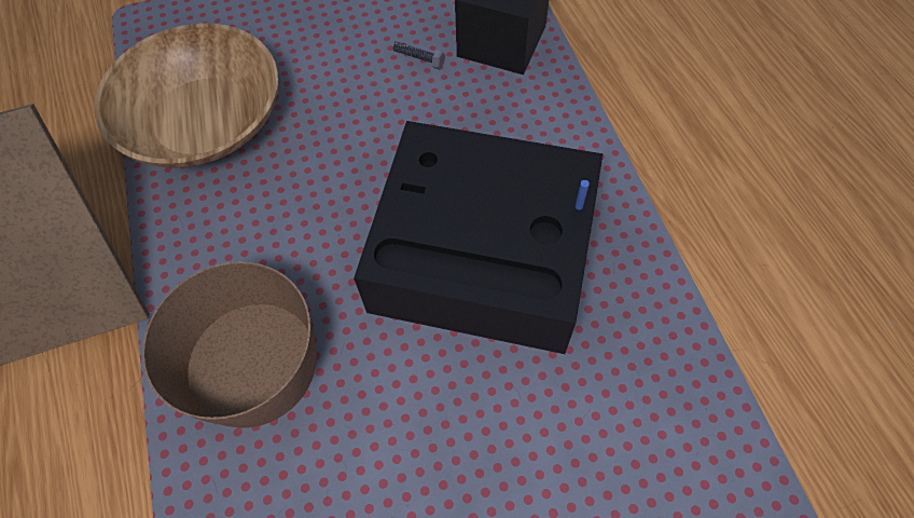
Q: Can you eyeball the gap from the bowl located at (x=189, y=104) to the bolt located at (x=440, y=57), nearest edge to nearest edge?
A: 9cm.
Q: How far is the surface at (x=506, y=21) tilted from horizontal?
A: 90°.
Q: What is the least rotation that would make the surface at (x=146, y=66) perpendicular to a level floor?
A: 40°.
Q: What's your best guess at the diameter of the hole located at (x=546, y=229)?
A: 2cm.
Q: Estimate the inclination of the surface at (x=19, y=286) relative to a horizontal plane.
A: 58°.
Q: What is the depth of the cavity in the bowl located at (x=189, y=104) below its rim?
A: 3cm.
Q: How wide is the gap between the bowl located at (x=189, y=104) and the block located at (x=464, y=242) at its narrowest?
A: 10cm.
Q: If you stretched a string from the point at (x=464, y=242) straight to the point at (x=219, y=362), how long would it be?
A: 17cm.
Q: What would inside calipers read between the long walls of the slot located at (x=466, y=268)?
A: 2cm.
